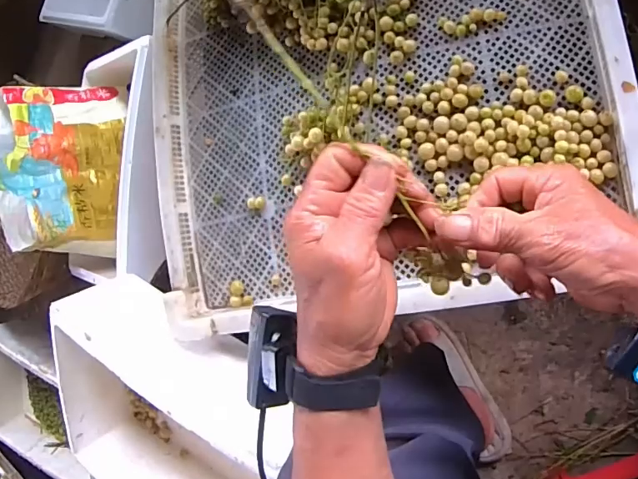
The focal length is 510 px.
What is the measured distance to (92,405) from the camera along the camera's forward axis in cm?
81.2

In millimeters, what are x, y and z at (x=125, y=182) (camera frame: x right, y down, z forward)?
(-341, -94, 839)

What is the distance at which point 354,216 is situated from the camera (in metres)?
0.292

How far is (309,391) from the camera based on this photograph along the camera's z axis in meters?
0.303

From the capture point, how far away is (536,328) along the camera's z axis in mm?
780

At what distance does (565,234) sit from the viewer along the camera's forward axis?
10.39 inches

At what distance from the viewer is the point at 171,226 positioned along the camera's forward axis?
660 mm

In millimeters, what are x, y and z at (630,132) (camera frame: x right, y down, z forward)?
(288, -105, 412)

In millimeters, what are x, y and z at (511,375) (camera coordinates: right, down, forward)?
(316, 233, 799)

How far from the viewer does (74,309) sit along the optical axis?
2.222 feet

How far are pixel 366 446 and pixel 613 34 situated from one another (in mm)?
439

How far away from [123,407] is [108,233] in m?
0.302

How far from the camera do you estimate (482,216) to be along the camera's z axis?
11.49 inches

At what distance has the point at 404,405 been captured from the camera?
23.90 inches
